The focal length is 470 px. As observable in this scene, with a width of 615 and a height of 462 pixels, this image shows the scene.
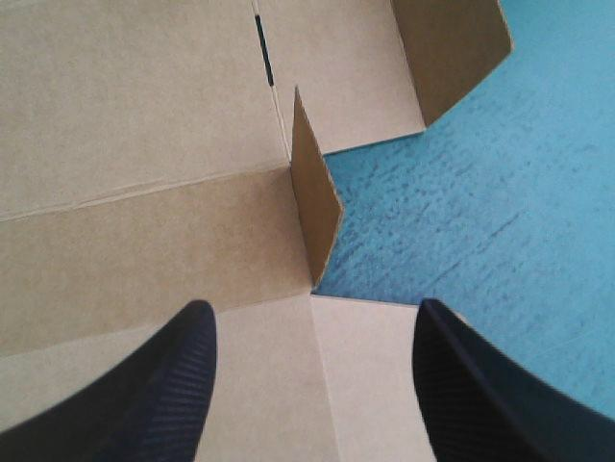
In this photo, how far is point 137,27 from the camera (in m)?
0.378

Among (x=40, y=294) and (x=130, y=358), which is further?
(x=40, y=294)

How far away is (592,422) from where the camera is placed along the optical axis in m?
0.069

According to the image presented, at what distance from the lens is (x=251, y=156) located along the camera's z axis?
0.353 metres

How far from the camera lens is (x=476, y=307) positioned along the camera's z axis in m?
0.327

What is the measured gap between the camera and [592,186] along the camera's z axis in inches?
13.57

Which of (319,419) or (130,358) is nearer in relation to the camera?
(130,358)

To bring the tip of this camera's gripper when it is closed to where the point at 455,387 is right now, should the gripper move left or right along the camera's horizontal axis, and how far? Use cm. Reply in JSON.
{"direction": "right", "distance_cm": 2.7}

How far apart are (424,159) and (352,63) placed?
0.306ft

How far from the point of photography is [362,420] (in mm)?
306

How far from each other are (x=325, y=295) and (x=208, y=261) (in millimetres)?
86

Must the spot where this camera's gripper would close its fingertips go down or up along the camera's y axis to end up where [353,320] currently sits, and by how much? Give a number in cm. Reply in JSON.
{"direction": "down", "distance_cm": 4.3}

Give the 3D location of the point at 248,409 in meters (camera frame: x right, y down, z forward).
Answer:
(-0.037, 0.128, 0.305)

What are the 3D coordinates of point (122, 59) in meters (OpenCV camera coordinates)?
(-0.143, -0.116, 0.372)

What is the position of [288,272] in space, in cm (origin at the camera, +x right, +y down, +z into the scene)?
(-1.2, 4.4, 33.0)

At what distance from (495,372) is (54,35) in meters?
0.408

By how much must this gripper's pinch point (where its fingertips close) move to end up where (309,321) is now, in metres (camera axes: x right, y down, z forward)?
(0.001, 0.044, 0.197)

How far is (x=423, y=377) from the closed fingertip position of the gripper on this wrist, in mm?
29

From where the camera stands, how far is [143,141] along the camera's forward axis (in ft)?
1.171

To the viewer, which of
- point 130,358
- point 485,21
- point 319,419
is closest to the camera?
point 130,358

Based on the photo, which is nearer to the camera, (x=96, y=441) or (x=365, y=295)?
(x=96, y=441)

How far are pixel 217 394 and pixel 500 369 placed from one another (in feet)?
0.836

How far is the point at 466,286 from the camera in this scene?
330 mm

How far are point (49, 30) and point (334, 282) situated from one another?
0.298 meters

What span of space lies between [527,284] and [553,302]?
0.021 meters

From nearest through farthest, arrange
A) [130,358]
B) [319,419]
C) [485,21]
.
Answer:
[130,358]
[485,21]
[319,419]

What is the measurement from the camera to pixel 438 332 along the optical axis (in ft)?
0.330
